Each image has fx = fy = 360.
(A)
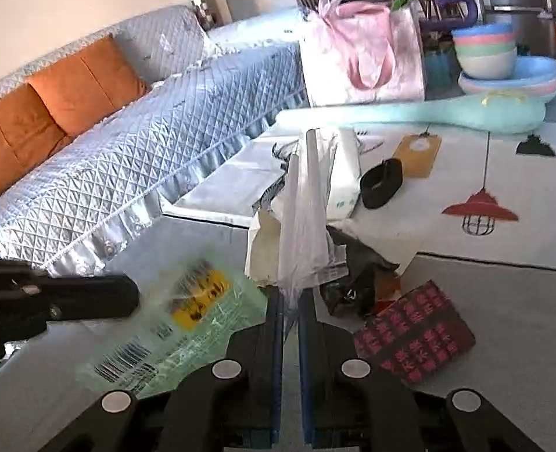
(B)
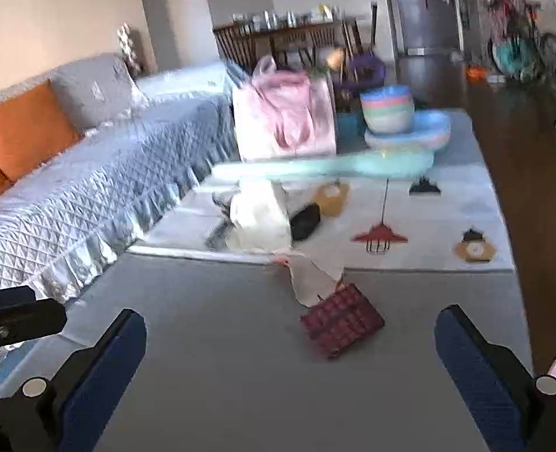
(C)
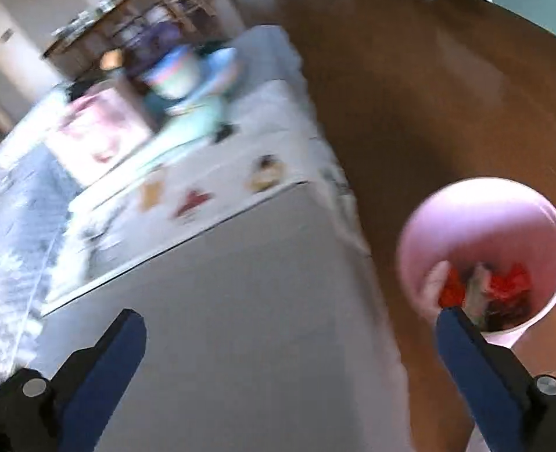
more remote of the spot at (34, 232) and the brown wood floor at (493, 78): the spot at (34, 232)
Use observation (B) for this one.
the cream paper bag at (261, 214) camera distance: 549 millimetres
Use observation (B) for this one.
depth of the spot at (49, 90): 1431 millimetres
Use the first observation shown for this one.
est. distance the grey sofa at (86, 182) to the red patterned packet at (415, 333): 946 millimetres
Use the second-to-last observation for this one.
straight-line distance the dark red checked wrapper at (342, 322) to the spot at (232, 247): 236 millimetres
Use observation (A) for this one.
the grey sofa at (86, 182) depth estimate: 895 millimetres
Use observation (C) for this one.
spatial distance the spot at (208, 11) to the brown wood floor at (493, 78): 3168 millimetres
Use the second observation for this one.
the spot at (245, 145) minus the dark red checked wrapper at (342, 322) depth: 414 millimetres
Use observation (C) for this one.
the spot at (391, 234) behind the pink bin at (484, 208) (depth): 328 millimetres
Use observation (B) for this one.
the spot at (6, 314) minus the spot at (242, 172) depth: -621 millimetres
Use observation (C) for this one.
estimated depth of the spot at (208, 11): 3171 millimetres
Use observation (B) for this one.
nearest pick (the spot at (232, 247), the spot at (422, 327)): the spot at (422, 327)
